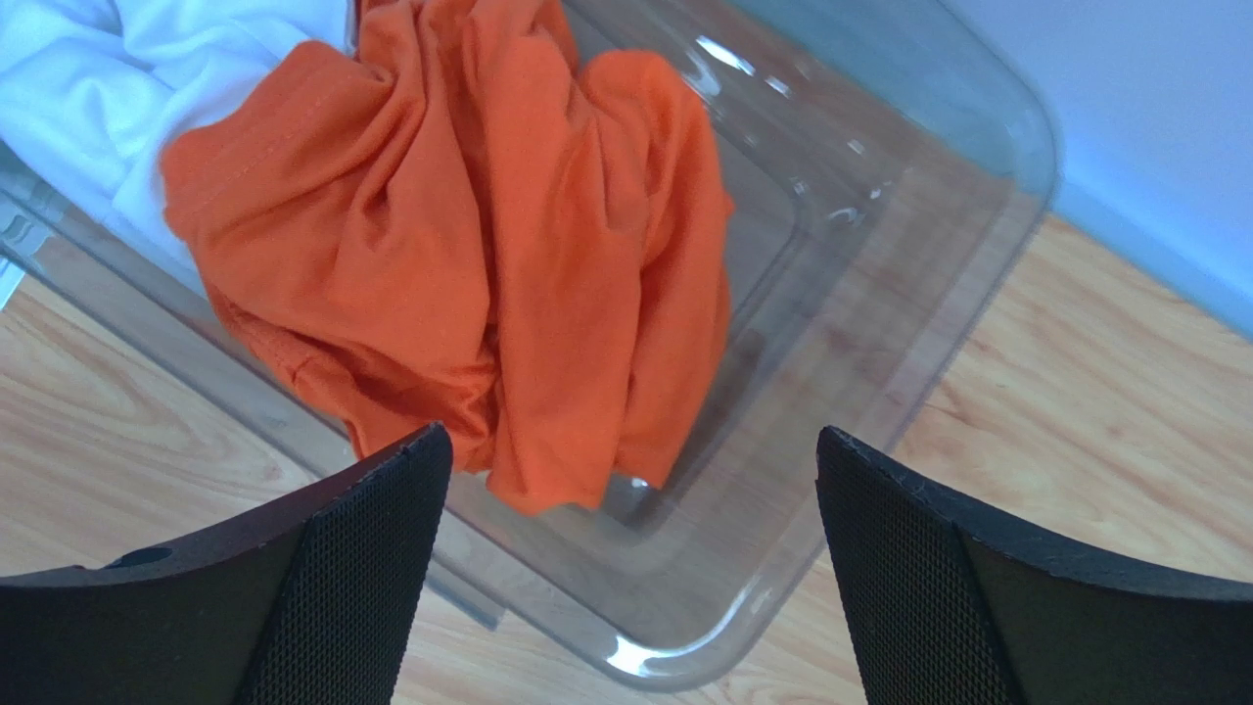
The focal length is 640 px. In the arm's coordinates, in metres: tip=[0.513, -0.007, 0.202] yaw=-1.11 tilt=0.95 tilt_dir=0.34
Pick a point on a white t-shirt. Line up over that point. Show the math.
White t-shirt: pixel (118, 87)
Where the gripper would land: (584, 421)
Error right in the picture ≈ -0.182 m
Error up in the picture ≈ 0.126 m
Picture right, in the arm's axes = (cos(yaw), sin(yaw)) = (cos(-1.11), sin(-1.11)) = (0.445, -0.896)
Picture up, in the arm's axes = (-sin(yaw), cos(yaw)) = (0.896, 0.445)
Move = error right × picture right + error up × picture up = -0.182 × (0.445, -0.896) + 0.126 × (0.896, 0.445) = (0.032, 0.219) m
Goal = tip + move = (0.513, -0.007) + (0.032, 0.219) = (0.545, 0.212) m
Distance to move = √(0.032² + 0.219²) = 0.221 m
Lined up before the move (within 0.02 m)? 0.221 ≥ 0.02, so no
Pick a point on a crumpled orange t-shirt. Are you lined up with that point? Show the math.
Crumpled orange t-shirt: pixel (470, 250)
Where the gripper would land: (584, 421)
Error right in the picture ≈ -0.048 m
Error up in the picture ≈ 0.068 m
Picture right, in the arm's axes = (cos(yaw), sin(yaw)) = (cos(-1.11), sin(-1.11)) = (0.445, -0.896)
Picture up, in the arm's axes = (-sin(yaw), cos(yaw)) = (0.896, 0.445)
Move = error right × picture right + error up × picture up = -0.048 × (0.445, -0.896) + 0.068 × (0.896, 0.445) = (0.040, 0.073) m
Goal = tip + move = (0.513, -0.007) + (0.040, 0.073) = (0.553, 0.066) m
Distance to move = √(0.040² + 0.073²) = 0.083 m
Lined up (within 0.02 m)? 0.083 ≥ 0.02, so no
